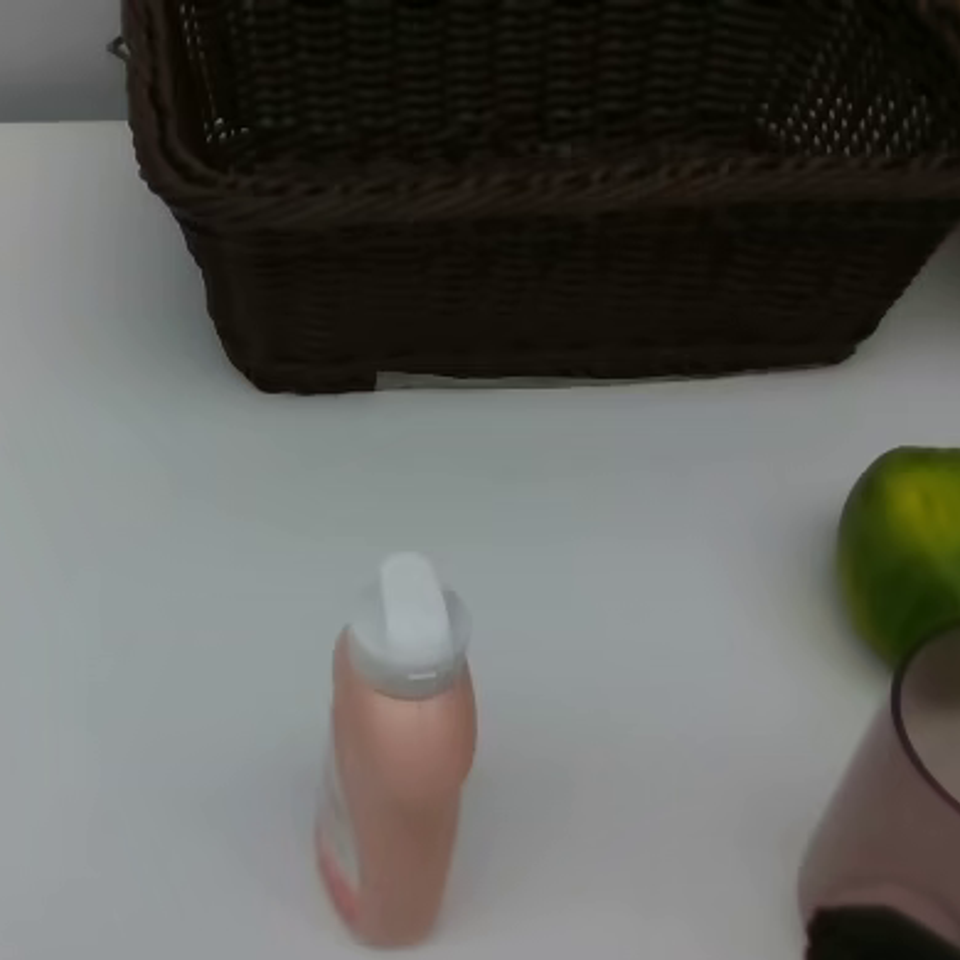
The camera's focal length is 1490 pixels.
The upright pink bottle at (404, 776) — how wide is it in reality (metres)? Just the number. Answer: 0.035
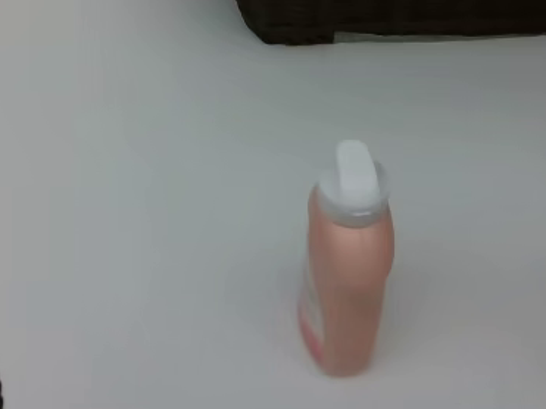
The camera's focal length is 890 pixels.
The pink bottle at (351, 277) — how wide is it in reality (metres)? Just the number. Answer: 0.035
